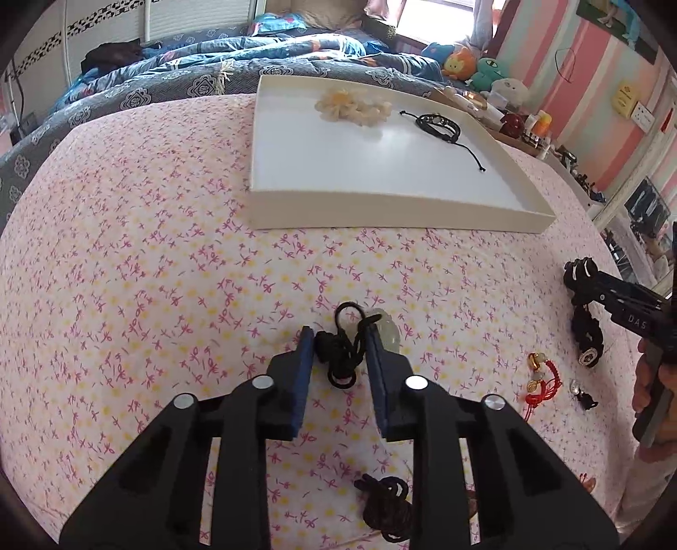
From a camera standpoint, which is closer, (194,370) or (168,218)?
(194,370)

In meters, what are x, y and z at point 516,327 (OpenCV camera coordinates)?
(0.140, 0.045, 0.169)

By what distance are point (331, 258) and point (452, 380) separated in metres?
0.11

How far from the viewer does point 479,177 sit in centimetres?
27.7

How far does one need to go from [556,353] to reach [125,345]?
0.32m

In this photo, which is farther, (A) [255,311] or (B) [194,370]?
(A) [255,311]

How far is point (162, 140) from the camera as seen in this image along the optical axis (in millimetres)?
200

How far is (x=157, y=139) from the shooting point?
0.20 metres

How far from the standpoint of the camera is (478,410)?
6.0 cm

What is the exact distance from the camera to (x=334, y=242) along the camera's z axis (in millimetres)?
172

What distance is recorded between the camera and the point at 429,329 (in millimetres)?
152

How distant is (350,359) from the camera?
0.12 metres

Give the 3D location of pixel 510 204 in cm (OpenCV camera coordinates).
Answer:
(21.3, -8.0, 26.4)

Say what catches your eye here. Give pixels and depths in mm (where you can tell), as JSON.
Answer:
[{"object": "white tray", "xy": [397, 207], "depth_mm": 171}, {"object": "cream bead bracelet", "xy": [353, 105]}, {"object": "dark brown knotted cord", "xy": [387, 503]}, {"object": "small dark charm", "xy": [582, 397]}, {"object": "blue quilt", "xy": [194, 59]}, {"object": "black bracelet", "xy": [438, 125]}]

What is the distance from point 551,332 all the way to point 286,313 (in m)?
0.23

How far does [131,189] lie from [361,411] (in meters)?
0.23

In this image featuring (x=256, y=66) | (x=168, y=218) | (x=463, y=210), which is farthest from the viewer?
(x=256, y=66)

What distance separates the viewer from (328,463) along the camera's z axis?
0.10 m
